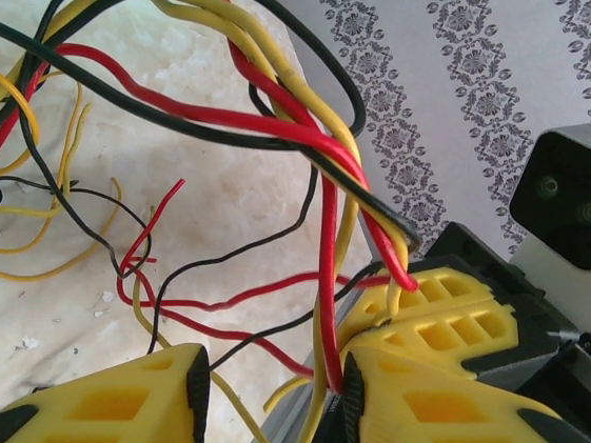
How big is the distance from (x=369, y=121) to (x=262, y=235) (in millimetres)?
335

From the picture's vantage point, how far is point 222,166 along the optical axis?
0.36 m

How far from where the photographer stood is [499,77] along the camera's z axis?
1.814 feet

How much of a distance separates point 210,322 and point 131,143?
0.14 m

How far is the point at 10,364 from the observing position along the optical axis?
0.18 m

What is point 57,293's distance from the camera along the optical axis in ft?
0.67

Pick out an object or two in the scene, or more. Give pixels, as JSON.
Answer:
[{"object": "cables", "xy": [359, 195]}]

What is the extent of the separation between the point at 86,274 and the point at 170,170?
0.342ft

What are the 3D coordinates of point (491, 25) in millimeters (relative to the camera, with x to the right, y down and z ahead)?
(253, -253, 540)

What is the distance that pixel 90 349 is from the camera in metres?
0.21

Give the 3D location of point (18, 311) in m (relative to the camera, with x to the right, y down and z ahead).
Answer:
(-0.130, 0.043, 0.187)

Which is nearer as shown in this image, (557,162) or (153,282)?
(557,162)

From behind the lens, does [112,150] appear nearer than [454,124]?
Yes

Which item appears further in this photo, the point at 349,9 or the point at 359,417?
the point at 349,9

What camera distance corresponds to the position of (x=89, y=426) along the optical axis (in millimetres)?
58

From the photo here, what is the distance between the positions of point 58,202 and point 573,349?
246 millimetres

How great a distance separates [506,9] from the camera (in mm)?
529

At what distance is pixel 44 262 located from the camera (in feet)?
0.67
